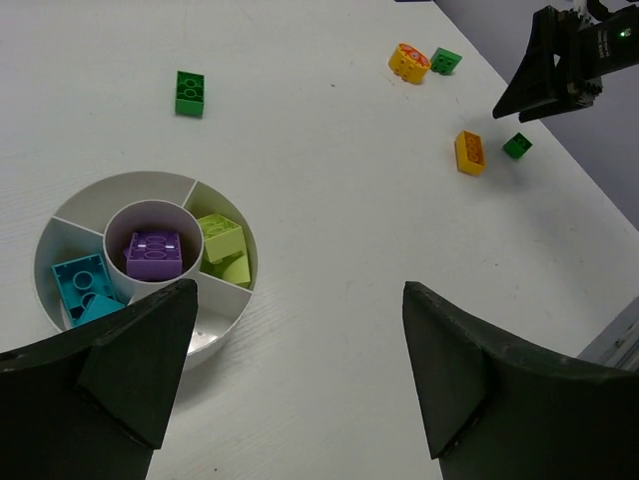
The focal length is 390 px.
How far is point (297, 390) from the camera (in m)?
0.356
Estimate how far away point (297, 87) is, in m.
0.546
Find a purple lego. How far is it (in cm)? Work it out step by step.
Position in the image: (154, 254)
Edge pixels: (126, 256), (181, 256)
Span in pixels = 181 - 126 = 55 px
Actual span: about 3.2 cm
Depth = focal length * actual span / span in pixels = 390 * 3.2 / 55 = 22.7 cm
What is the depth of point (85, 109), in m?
0.420
